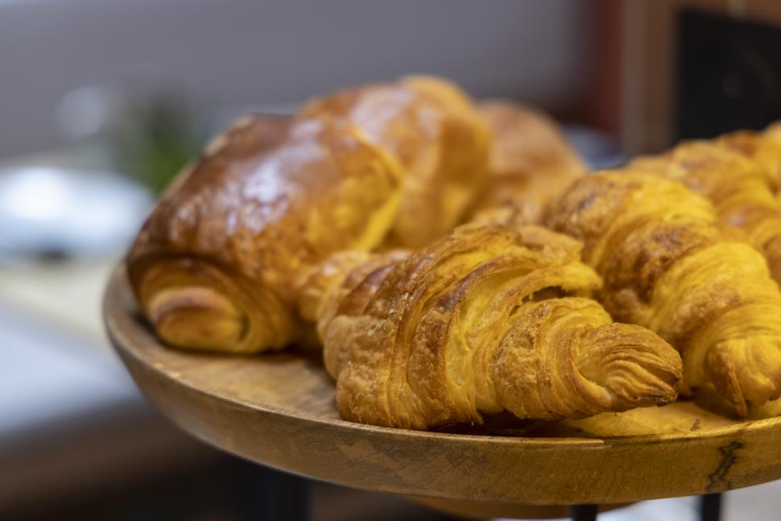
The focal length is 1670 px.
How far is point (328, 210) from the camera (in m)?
0.645
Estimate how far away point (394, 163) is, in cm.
68.2
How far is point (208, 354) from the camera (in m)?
0.622
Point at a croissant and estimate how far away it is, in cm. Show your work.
Location: (485, 334)
Edges: (318, 328), (679, 357)
Size in the image = sqrt((679 - 318)^2 + (357 - 328)^2) = 362 px
Physical size ≈ 11.5 cm
Depth = focal length * physical size / size in the image = 1670 * 11.5 / 362 = 53.1 cm
